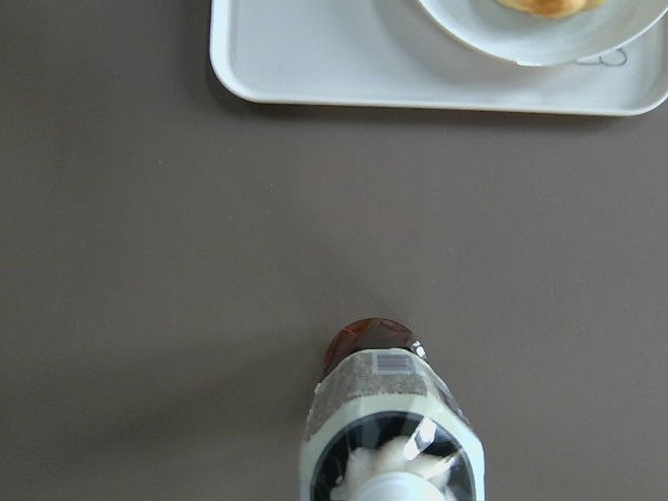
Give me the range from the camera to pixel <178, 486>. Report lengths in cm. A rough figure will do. 36 centimetres
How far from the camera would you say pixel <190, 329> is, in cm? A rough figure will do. 36 centimetres
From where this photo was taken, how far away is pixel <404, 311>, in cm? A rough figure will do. 36 centimetres
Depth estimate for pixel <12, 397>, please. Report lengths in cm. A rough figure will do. 37 centimetres
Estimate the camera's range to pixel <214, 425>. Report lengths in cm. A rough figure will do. 36 centimetres
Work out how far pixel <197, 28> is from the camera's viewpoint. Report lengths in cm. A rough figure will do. 36 centimetres
